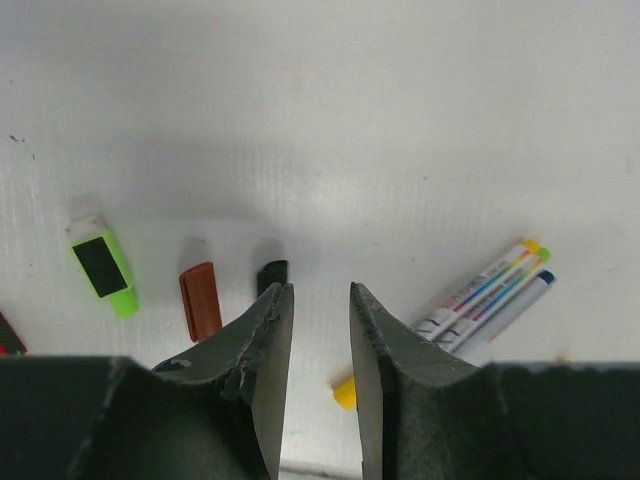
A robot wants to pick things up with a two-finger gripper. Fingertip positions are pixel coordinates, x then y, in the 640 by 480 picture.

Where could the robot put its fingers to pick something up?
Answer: [[60, 284], [154, 248]]

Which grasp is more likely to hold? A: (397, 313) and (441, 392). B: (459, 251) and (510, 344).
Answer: B

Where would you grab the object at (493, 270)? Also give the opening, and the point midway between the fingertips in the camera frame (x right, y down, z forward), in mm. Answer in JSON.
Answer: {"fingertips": [[470, 259], [505, 334]], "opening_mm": 59, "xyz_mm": [97, 32, 225]}

